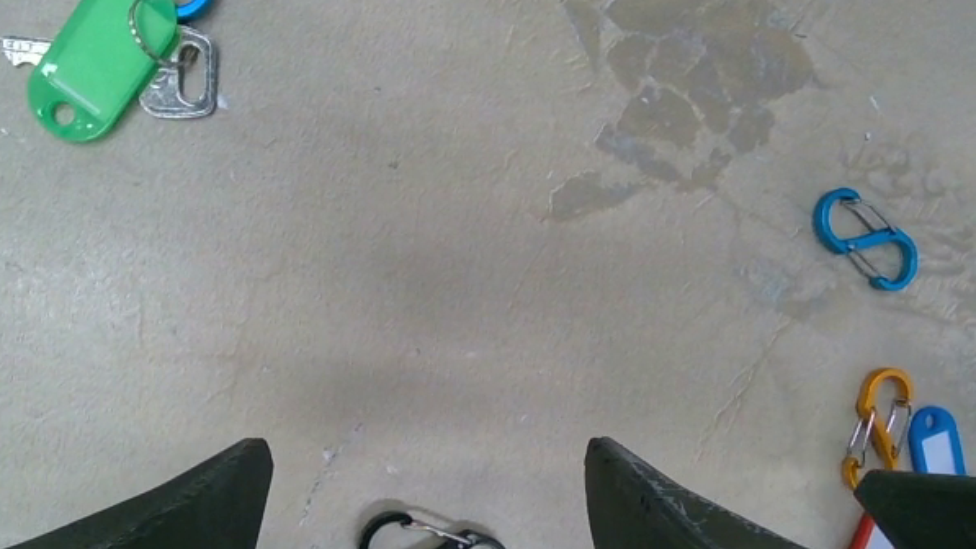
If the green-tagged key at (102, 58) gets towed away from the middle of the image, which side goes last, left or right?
right
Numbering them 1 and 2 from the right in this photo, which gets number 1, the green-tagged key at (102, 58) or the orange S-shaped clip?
the orange S-shaped clip
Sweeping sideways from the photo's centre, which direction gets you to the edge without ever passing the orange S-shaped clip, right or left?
left
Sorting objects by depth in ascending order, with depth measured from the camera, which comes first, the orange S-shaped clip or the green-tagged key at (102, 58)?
the green-tagged key
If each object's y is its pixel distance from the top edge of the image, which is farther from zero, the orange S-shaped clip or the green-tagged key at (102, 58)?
the orange S-shaped clip
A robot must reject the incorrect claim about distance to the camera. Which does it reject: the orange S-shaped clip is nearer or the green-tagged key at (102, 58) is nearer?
the orange S-shaped clip is nearer
